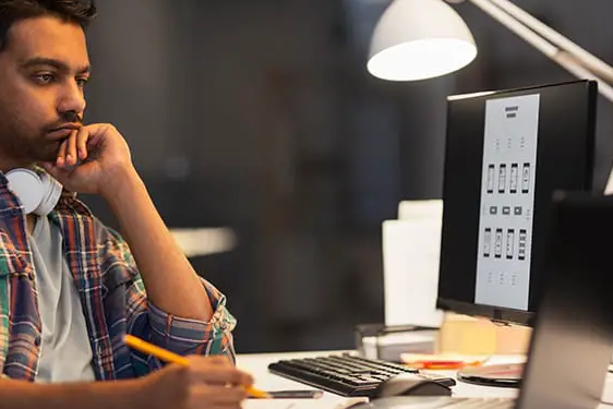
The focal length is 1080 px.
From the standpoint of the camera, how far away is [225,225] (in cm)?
325

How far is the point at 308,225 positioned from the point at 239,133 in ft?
1.16

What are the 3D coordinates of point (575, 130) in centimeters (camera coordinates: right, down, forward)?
(38, -10, 153)

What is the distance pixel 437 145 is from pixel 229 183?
0.69 m

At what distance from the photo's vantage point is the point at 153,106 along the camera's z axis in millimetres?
3205

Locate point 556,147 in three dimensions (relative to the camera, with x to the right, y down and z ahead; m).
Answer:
(0.36, -0.08, 1.56)

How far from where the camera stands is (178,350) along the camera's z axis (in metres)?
1.67

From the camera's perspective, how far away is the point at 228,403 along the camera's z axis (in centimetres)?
124

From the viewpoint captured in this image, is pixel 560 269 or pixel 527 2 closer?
pixel 560 269

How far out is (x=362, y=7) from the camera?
11.1ft

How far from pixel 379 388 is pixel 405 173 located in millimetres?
2052

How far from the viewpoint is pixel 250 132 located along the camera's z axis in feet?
10.7

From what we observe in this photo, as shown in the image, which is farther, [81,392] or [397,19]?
[397,19]

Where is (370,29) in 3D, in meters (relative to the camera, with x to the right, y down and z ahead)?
(0.20, -0.54, 3.37)

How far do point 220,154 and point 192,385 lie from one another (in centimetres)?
207

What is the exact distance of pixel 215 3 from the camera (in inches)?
128

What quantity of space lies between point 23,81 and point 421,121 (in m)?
1.91

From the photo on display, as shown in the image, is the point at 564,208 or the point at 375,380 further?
the point at 375,380

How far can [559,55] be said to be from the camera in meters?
2.09

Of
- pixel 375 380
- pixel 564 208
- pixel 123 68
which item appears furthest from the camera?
pixel 123 68

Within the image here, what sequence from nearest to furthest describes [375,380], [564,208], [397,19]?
[564,208], [375,380], [397,19]

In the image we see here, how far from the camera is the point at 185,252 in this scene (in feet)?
10.5

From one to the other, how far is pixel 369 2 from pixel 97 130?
1.75 metres
